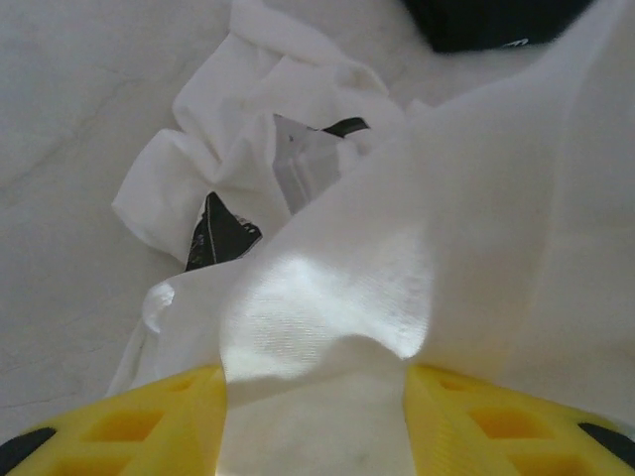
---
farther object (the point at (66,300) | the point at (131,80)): the point at (131,80)
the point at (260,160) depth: 24.6 cm
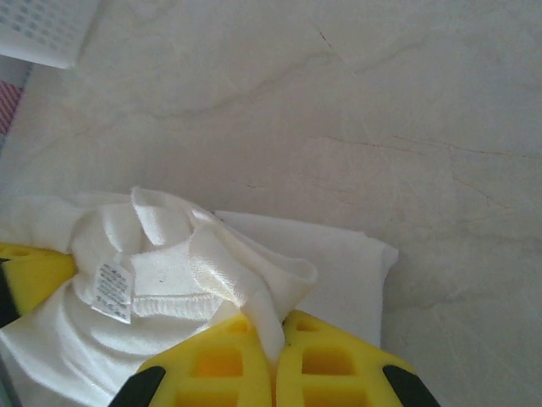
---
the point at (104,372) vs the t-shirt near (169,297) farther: the point at (104,372)
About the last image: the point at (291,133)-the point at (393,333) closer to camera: the point at (393,333)
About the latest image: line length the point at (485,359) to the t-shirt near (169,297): 14.4 cm
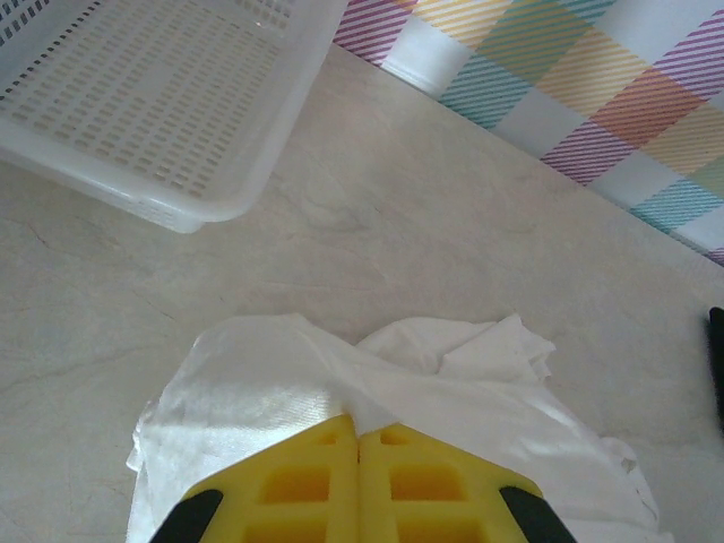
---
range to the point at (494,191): 55.1 cm
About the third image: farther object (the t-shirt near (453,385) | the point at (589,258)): the point at (589,258)
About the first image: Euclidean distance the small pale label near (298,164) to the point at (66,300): 17.4 cm
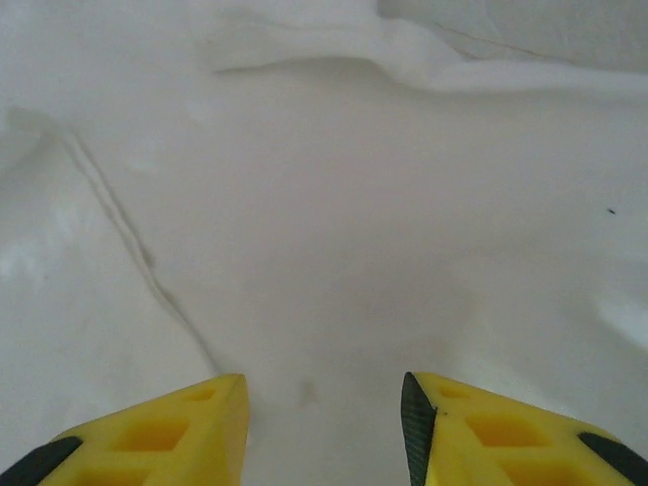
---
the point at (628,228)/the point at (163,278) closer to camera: the point at (628,228)
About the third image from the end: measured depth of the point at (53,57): 40.0 cm
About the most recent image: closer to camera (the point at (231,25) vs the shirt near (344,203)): the shirt near (344,203)
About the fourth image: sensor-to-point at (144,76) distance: 17.3 cm
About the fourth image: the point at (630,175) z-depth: 11.7 cm
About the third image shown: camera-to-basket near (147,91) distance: 40.2 cm
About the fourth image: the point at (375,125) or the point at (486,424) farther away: the point at (375,125)
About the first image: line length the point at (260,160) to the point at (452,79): 28.4 cm
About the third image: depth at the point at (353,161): 47.7 cm
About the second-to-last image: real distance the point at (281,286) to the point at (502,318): 24.1 cm
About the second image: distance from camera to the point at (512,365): 14.3 cm
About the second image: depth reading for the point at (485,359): 14.8 cm
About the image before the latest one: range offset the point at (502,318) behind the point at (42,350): 17.6 cm
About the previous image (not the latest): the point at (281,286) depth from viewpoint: 38.5 cm
